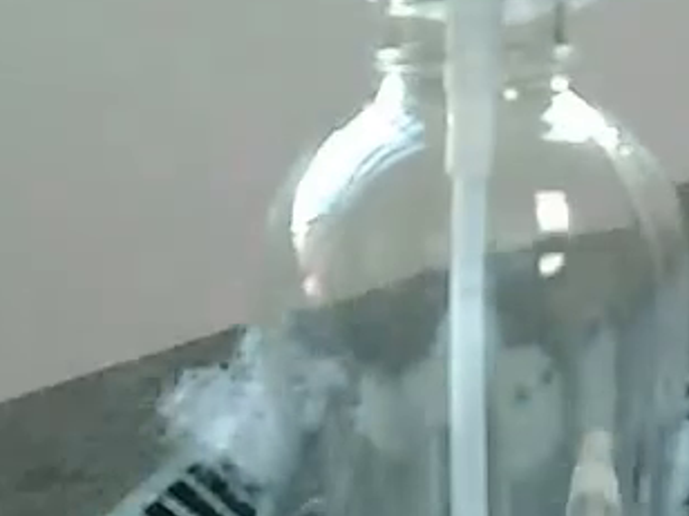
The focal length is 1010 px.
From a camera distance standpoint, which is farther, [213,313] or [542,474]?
[213,313]

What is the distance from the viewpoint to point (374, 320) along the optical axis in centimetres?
10.4

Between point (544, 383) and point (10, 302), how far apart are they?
390 millimetres

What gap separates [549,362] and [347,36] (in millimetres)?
363

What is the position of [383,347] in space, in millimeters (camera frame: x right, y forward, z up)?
(4, 105, -9)

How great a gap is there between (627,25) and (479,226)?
42.4 centimetres

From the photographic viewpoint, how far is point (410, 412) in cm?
10.5

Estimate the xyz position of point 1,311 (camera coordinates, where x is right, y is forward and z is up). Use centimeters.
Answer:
(-15.2, 45.5, -2.4)

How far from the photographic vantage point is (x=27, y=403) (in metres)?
0.475

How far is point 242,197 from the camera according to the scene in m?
0.466

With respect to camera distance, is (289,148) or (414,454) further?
(289,148)

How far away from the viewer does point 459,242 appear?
0.099 metres

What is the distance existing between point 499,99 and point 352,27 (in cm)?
35.6

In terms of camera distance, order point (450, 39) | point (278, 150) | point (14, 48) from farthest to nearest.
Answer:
point (278, 150), point (14, 48), point (450, 39)

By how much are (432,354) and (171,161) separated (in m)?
0.359

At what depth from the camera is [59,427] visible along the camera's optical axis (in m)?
0.455

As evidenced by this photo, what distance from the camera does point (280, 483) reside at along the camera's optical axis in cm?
11.1

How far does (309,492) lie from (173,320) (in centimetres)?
38.1

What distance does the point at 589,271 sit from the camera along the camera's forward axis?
0.328 feet

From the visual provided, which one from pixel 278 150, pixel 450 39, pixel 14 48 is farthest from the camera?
pixel 278 150

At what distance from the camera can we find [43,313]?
0.461m

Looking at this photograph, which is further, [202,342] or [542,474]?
[202,342]

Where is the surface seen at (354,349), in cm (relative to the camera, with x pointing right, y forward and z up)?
(0.1, 10.6, -1.0)
